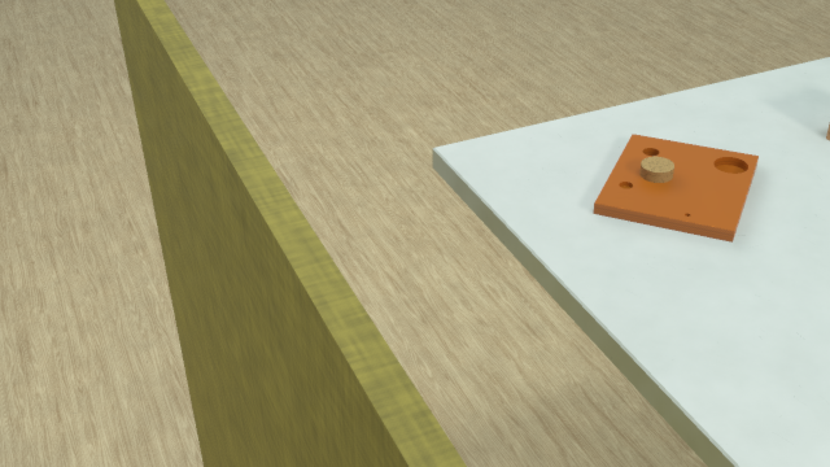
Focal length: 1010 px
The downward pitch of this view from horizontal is 33°.
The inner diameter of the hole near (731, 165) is 3.7 cm.
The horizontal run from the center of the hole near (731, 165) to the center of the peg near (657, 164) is 8.8 cm.
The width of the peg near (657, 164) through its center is 3.6 cm.
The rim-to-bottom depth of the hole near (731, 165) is 1.0 cm.
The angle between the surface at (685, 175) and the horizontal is 0°.
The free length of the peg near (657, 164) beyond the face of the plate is 1.3 cm.
